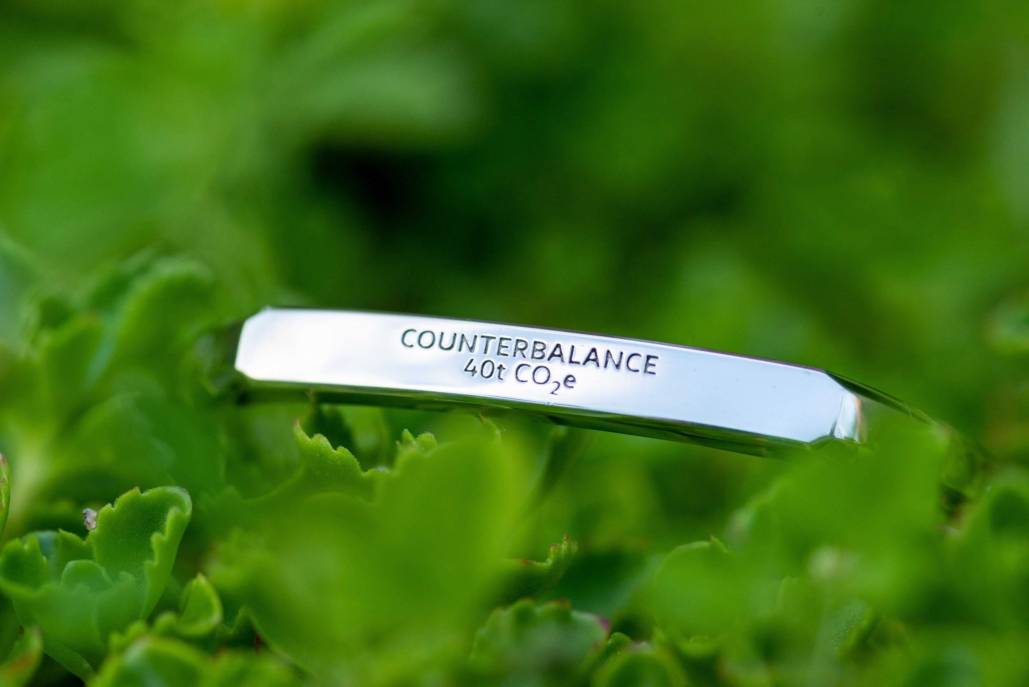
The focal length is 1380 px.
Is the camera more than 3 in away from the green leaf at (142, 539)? yes
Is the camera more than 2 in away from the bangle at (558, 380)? yes
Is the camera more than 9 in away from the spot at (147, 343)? no
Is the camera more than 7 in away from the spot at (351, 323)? no
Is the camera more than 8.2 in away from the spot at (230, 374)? no
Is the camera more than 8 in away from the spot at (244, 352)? no
